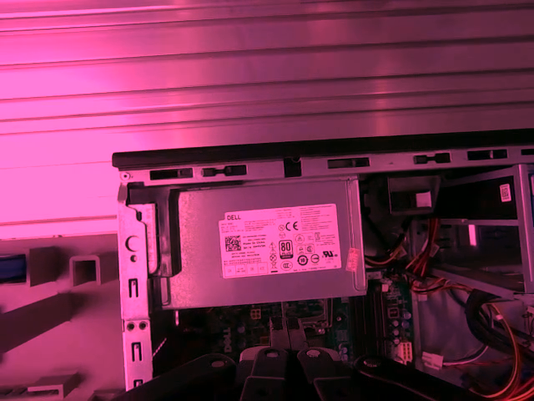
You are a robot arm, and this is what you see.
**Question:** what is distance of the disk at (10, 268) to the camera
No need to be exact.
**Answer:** approx. 31 centimeters

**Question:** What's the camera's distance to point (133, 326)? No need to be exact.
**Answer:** approx. 20 centimeters

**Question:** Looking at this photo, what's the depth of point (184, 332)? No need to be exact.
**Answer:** approx. 29 centimeters

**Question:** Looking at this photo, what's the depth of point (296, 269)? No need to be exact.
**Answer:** approx. 22 centimeters

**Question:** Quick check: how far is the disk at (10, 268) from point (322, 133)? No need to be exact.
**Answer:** approx. 35 centimeters

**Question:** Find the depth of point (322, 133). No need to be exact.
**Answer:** approx. 38 centimeters

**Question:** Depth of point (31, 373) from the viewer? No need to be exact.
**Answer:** approx. 35 centimeters

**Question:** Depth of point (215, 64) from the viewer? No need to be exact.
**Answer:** approx. 38 centimeters

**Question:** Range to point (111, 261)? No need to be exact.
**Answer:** approx. 35 centimeters

